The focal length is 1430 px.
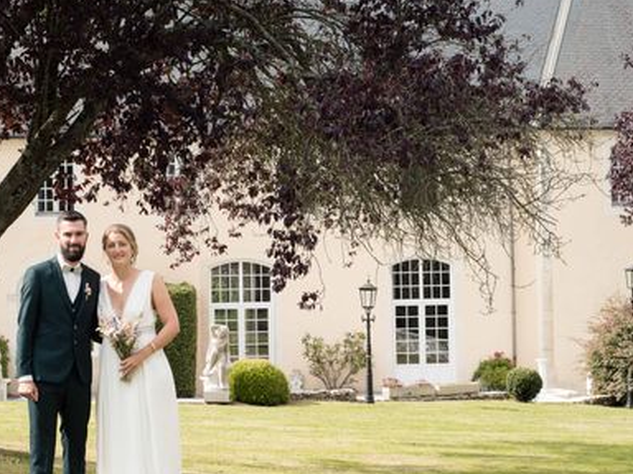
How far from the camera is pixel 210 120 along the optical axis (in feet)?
37.8

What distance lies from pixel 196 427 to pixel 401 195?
691 cm

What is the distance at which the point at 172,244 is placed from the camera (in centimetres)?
1468

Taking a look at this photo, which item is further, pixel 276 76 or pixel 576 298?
pixel 576 298

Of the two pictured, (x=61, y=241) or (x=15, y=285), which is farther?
(x=15, y=285)

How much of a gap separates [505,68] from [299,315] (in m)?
16.9

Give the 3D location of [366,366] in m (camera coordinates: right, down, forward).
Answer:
(0.95, 2.45, 27.17)

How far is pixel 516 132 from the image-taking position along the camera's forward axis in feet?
36.4

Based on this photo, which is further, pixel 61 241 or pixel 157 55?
pixel 157 55

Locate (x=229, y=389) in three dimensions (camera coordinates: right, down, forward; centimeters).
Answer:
(-148, 261, 2450)

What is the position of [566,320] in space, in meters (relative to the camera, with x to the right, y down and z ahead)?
(4.91, 1.64, 28.35)

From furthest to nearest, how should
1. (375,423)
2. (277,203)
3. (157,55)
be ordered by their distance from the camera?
(375,423) → (277,203) → (157,55)

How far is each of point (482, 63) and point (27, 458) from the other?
511 cm

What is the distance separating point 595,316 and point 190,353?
25.6ft

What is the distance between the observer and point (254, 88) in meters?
11.6

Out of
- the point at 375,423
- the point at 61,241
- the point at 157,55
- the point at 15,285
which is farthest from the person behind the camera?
the point at 15,285

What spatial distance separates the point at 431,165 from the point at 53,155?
11.0 feet

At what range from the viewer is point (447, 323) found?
28755 millimetres

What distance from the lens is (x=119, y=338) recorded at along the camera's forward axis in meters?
7.35

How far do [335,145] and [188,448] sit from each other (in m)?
4.79

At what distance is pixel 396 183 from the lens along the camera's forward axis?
11170mm

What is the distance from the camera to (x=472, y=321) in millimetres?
28506

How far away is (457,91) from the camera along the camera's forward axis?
10.4 meters
